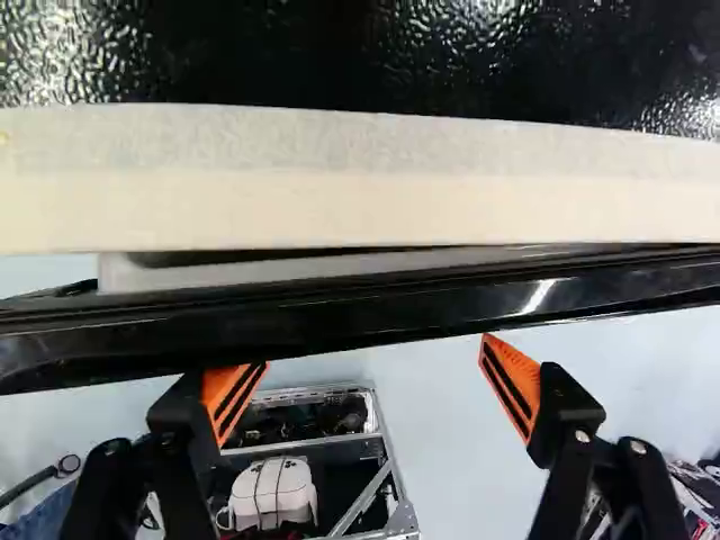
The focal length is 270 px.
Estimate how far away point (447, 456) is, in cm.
113.8
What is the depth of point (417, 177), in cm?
10.8
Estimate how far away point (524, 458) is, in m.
1.22
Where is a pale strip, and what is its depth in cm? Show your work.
Pixel: (338, 156)
Opposite edges: (359, 113), (360, 247)
Size in the image = √((360 − 359)² + (247 − 113)²) = 134 px
True size ≈ 5.1 cm
Distance from the camera = focal length × true size ÷ size in the image = 270 × 5.1 ÷ 134 = 10.3 cm
